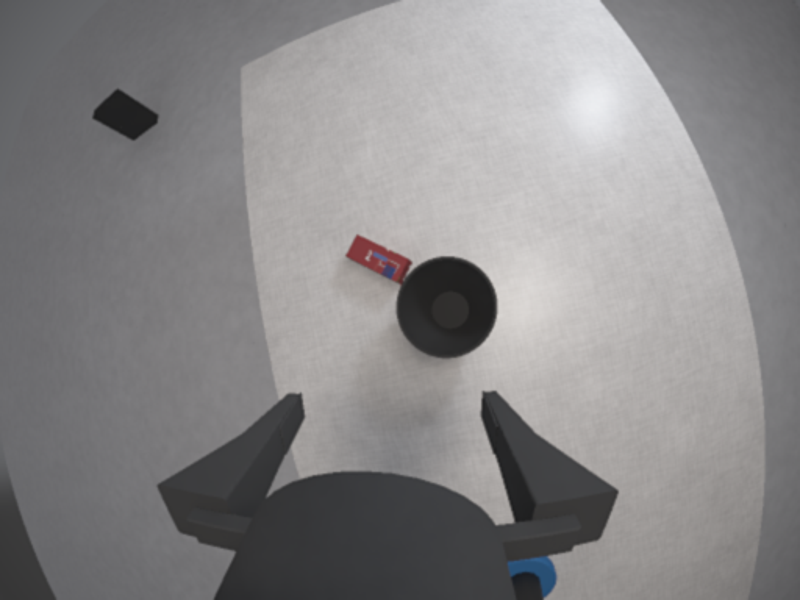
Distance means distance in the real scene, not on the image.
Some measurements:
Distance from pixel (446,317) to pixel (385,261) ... 9.8 cm
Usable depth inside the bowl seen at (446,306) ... 5.0 cm
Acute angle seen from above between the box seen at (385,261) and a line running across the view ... 28 deg
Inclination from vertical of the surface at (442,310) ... 90 deg
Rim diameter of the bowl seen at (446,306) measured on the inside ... 10.1 cm
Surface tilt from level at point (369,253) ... 0 deg
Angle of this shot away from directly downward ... 14 deg
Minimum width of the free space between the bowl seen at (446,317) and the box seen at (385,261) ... 2.3 cm
